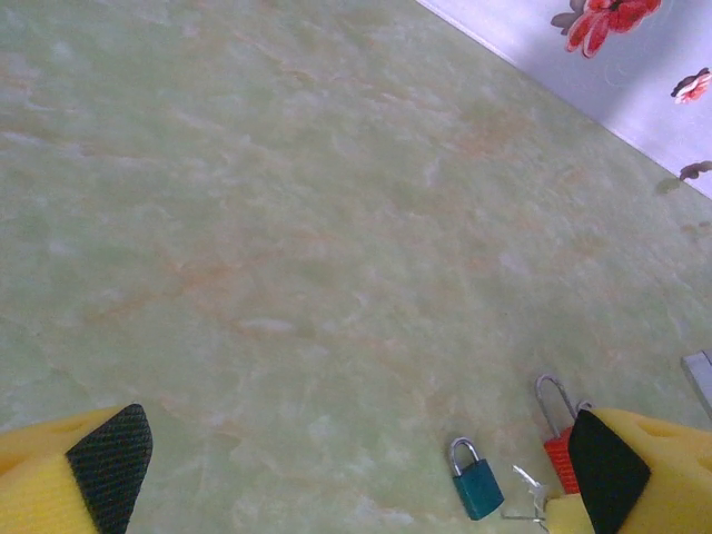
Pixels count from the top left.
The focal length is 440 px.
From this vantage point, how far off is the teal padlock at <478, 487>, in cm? 25
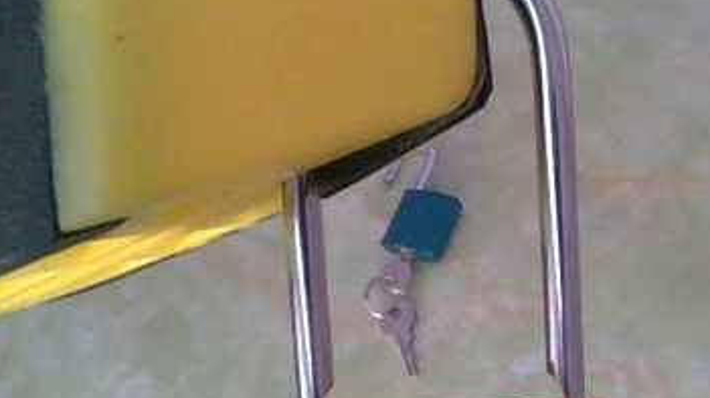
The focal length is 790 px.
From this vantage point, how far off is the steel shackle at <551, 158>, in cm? 8
